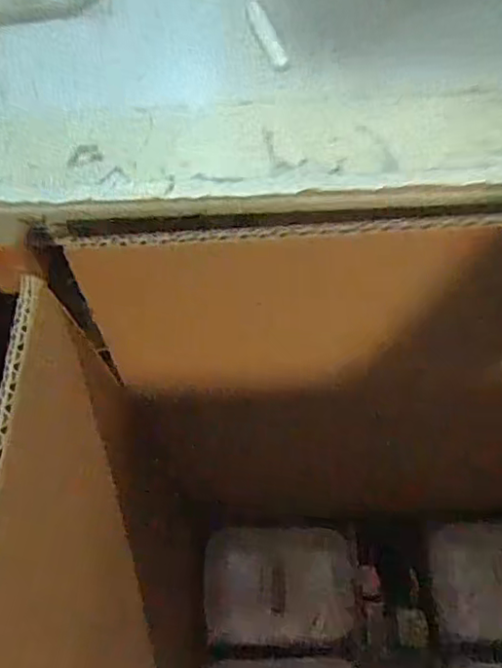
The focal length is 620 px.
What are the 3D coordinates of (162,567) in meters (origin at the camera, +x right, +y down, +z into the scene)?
(-0.076, 0.197, 0.537)

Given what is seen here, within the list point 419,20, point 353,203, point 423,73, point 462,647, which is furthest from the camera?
point 462,647

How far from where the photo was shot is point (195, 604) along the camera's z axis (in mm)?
532

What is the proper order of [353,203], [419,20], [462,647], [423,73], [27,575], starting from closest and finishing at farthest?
[353,203] < [423,73] < [419,20] < [462,647] < [27,575]

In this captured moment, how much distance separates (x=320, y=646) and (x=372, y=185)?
41.3cm

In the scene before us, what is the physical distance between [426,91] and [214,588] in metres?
0.424

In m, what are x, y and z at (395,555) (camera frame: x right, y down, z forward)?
(0.123, 0.189, 0.545)

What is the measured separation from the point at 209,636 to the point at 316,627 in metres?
0.087

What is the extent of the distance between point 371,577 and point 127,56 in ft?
1.471

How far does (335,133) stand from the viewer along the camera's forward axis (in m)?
0.252

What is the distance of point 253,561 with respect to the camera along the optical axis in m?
0.539

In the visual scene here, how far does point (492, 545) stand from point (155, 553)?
0.288 meters

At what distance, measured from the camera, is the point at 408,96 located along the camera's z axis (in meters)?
0.267

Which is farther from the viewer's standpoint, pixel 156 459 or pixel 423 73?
pixel 156 459

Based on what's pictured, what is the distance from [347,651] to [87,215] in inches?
16.81

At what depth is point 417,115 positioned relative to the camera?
0.257m

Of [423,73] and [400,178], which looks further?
[423,73]

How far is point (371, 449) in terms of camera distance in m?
0.565

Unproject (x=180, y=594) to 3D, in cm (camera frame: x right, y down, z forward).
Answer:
(-5.9, 21.8, 53.2)

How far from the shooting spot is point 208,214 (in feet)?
0.798

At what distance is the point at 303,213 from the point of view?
0.242 m

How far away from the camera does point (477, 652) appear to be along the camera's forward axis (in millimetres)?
513

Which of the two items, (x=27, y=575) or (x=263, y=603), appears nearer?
(x=263, y=603)
